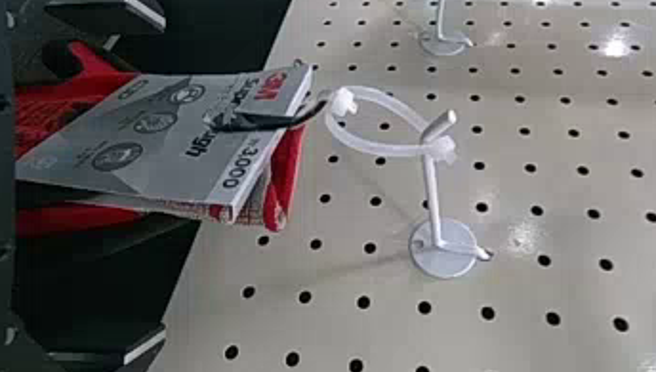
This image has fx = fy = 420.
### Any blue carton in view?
no

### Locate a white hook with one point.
(439, 235)

